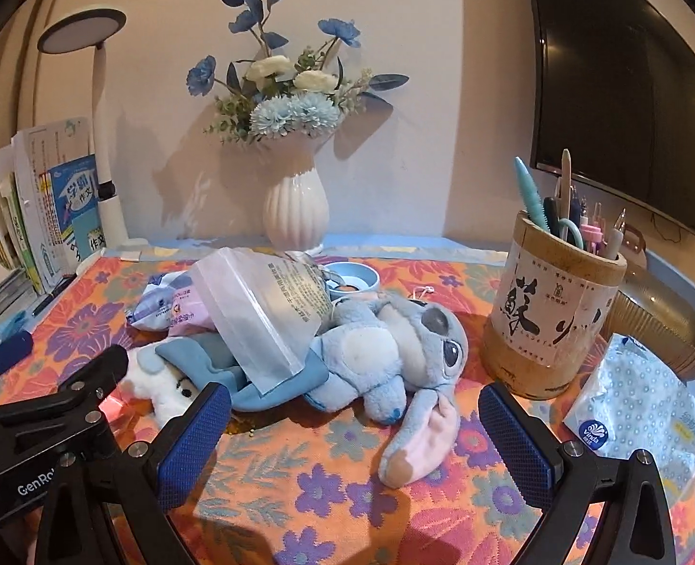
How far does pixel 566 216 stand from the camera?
165mm

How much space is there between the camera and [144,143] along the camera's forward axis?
408 mm

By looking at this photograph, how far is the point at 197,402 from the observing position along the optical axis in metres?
0.086

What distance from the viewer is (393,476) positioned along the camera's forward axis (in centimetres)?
13.1

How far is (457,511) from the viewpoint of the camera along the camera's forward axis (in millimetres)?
117

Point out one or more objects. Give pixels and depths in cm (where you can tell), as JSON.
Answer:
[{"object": "small blue dish", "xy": [352, 278]}, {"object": "dotted tissue pack", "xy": [638, 416]}, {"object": "blue plush toy", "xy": [388, 349], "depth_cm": 18.0}, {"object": "clear zip bag", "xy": [263, 305]}, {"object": "bamboo pen holder", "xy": [551, 325], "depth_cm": 15.8}]

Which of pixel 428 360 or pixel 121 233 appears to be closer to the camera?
pixel 428 360

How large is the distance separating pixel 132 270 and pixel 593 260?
51.8 cm

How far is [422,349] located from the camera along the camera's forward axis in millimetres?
177

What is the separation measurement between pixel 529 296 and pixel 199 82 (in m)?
0.464

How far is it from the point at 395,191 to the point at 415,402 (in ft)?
1.240

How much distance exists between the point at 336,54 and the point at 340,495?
0.512 metres

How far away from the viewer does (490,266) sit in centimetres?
37.8

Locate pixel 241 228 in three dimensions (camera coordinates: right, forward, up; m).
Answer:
(-0.187, 0.498, 0.097)

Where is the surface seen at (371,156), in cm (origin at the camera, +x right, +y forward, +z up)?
(3.8, 44.2, 20.2)

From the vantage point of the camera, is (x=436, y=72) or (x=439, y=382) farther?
(x=436, y=72)

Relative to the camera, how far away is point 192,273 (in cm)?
15.4
